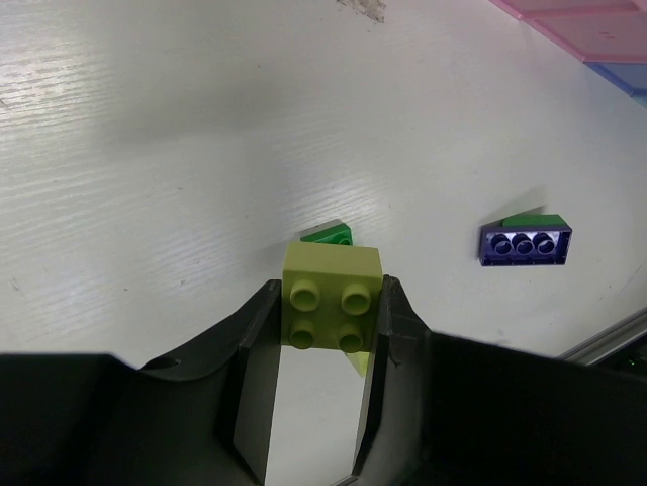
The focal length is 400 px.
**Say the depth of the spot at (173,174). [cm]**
The depth is 20.2 centimeters.

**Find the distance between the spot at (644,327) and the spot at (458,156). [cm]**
43.3 centimeters or so.

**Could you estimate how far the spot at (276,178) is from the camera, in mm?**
226 millimeters, roughly.

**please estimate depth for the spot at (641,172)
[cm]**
Depth: 37.6 centimeters.

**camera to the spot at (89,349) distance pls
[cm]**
Its depth is about 22.1 centimeters.

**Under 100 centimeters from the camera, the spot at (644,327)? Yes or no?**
yes

